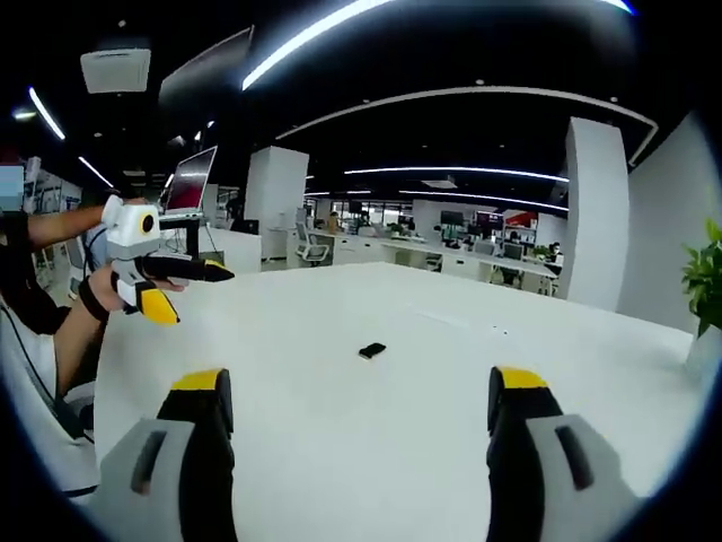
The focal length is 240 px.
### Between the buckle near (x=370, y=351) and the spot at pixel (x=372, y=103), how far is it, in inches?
Approximately 134.4 in.

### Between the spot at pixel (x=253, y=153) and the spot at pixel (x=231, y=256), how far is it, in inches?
Approximately 160.6 in.

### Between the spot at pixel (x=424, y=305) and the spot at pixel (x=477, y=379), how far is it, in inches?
Approximately 12.2 in.

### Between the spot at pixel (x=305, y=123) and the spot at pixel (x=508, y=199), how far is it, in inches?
Approximately 180.6 in.

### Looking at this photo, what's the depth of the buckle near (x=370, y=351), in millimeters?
I'd estimate 320 mm.

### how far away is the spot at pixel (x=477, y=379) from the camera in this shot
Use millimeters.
Looks like 255 mm.

